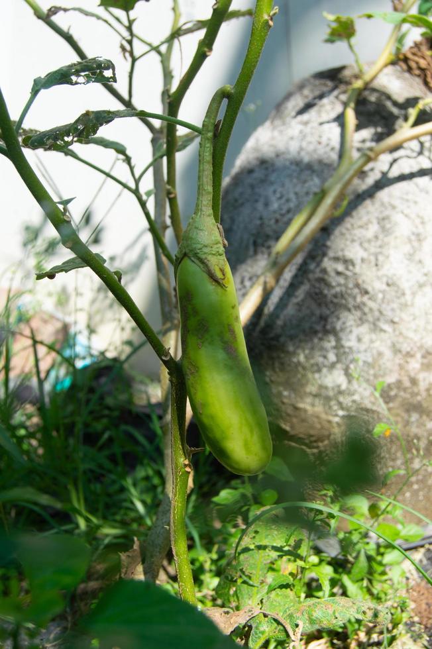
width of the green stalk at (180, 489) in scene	1 centimetre
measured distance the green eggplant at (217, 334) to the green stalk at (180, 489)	13 centimetres
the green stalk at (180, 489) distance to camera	68 centimetres
